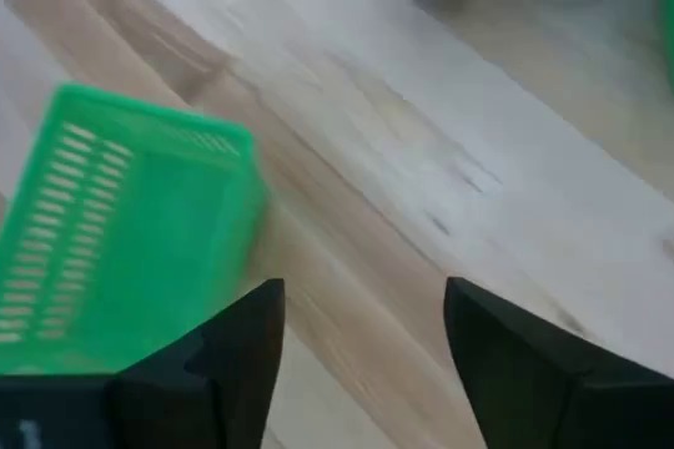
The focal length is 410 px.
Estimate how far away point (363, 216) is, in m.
0.217
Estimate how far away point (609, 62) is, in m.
0.201
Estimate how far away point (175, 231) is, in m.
0.238
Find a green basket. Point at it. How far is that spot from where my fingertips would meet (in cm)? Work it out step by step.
Where the fingertips would meet: at (366, 296), depth ≈ 10.9 cm
Green basket: at (121, 250), depth ≈ 24.4 cm
Ahead = object depth - fingertip depth = 24.4 - 10.9 = 13.5 cm
Right of the fingertips ≈ -13.5 cm
Down from the fingertips ≈ -0.5 cm
Distance = sqrt(ahead^2 + right^2 + down^2) = sqrt(13.5^2 + (-13.5)^2 + (-0.5)^2) = 19.1 cm
